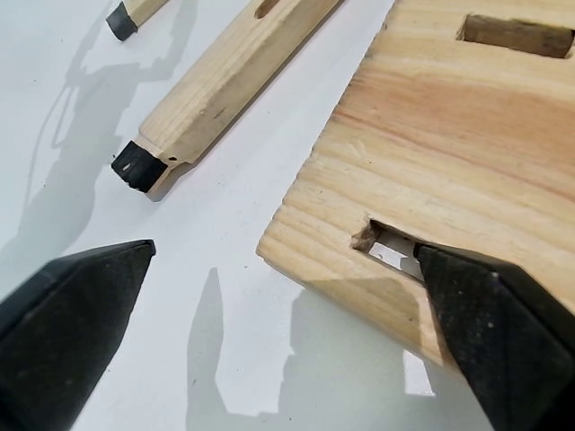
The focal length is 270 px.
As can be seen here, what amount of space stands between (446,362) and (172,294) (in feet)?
0.413

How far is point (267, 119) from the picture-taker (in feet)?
0.506

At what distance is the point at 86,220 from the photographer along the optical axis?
17.9cm

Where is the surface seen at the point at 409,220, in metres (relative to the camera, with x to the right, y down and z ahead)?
(0.044, -0.004, 0.098)

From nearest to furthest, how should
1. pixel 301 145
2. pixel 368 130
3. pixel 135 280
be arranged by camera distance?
pixel 135 280
pixel 368 130
pixel 301 145

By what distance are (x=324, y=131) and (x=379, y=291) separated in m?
0.071

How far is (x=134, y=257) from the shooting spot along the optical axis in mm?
88

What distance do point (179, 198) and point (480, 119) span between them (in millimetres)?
148

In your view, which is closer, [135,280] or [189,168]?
[135,280]

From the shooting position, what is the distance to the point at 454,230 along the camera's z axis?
0.093 metres

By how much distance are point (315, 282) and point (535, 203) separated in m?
0.076

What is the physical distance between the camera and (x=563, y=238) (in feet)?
0.270

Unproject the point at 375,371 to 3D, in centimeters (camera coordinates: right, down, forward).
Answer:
(3.5, 5.5, 10.7)

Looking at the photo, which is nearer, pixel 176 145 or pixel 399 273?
pixel 399 273

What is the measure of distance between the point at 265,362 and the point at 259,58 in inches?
5.93

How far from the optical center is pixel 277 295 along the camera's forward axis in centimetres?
12.7

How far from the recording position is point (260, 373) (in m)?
0.120

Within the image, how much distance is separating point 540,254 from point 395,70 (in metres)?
0.088

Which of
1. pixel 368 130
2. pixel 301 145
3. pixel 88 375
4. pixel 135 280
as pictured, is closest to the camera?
pixel 88 375

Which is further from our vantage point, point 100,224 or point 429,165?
point 100,224

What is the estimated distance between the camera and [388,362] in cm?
10.7

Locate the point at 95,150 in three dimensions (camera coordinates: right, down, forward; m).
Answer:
(-0.135, -0.058, 0.194)

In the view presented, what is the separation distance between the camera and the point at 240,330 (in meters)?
0.128
